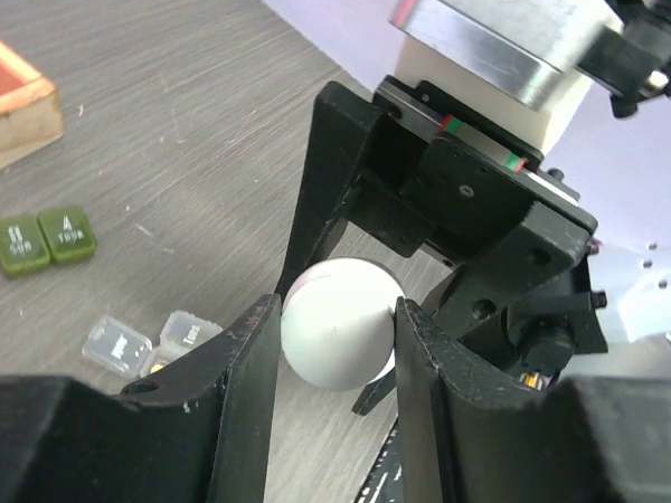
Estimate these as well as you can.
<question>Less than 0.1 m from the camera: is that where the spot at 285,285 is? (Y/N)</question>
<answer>N.</answer>
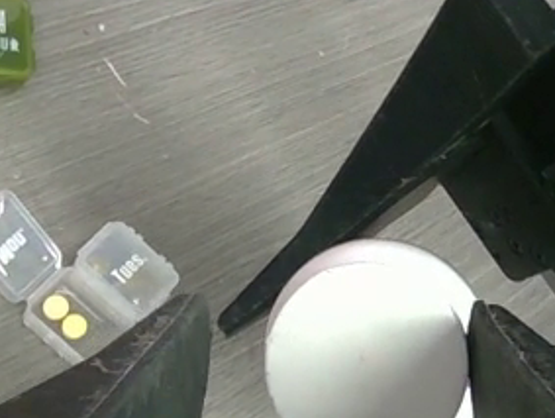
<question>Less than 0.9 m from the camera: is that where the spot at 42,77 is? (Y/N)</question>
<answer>Y.</answer>
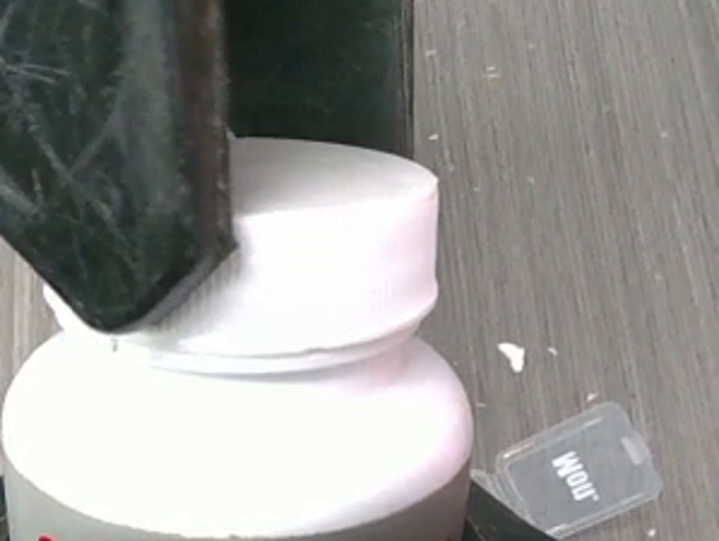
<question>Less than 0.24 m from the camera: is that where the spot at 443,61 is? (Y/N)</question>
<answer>N.</answer>
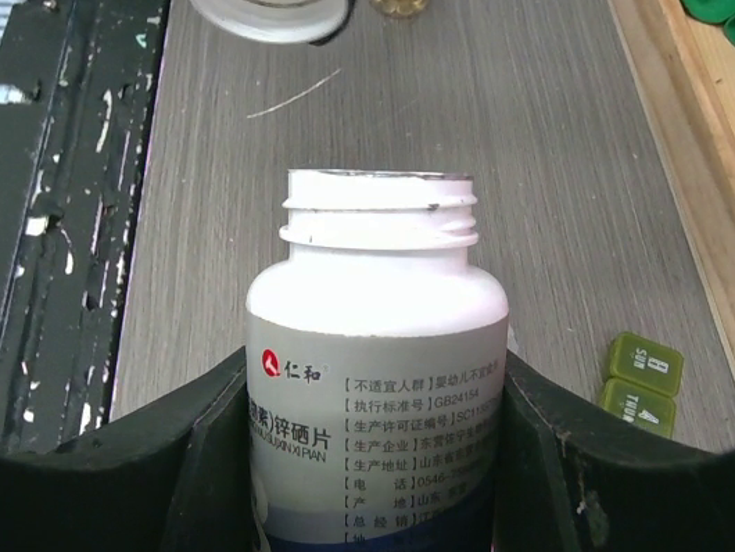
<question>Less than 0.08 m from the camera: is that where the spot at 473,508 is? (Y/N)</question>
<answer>N.</answer>
